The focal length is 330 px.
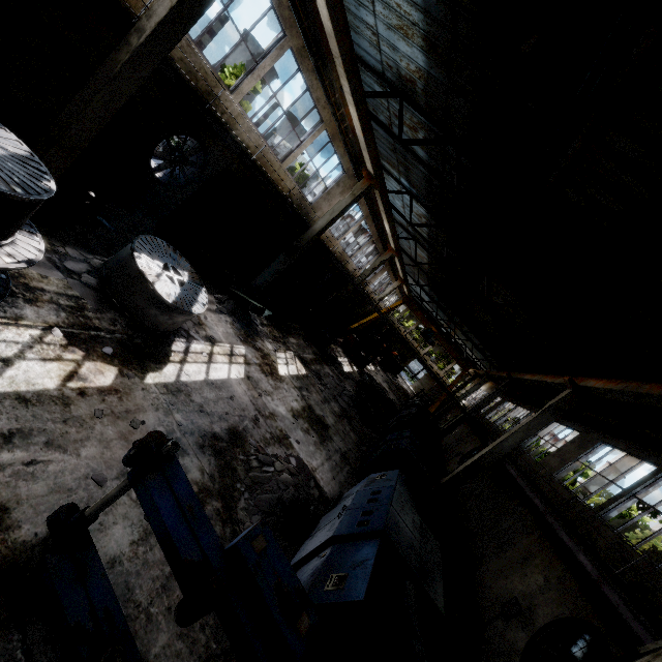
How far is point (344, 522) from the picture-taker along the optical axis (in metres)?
5.88

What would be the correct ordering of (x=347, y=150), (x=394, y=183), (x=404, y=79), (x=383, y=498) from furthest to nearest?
(x=394, y=183) → (x=347, y=150) → (x=404, y=79) → (x=383, y=498)

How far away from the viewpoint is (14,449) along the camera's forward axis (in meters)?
3.69

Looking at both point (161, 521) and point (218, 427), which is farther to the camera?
point (218, 427)

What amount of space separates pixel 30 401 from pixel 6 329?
1224 mm

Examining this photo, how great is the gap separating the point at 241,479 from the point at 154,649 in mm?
2884

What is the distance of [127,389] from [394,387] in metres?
31.3

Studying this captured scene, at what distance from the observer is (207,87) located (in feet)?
35.2

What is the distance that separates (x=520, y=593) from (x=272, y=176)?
59.9 ft

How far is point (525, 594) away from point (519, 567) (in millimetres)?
1241

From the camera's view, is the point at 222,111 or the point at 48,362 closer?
the point at 48,362

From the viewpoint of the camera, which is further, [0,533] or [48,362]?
[48,362]

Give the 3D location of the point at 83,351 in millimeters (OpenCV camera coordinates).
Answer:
(-4035, 328, 5391)

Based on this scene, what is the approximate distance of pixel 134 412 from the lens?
538 centimetres

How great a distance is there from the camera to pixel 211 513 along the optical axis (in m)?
5.19

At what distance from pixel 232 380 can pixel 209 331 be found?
178 cm

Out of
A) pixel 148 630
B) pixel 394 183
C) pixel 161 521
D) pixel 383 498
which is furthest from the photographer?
pixel 394 183

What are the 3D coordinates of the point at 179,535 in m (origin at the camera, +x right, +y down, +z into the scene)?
(-1.26, 1.70, 2.75)

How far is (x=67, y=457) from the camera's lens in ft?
13.4

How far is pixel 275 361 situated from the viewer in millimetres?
11953

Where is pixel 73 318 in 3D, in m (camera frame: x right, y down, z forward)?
(-4.44, -0.22, 5.72)

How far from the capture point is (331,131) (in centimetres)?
1563

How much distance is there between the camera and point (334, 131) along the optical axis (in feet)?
51.7
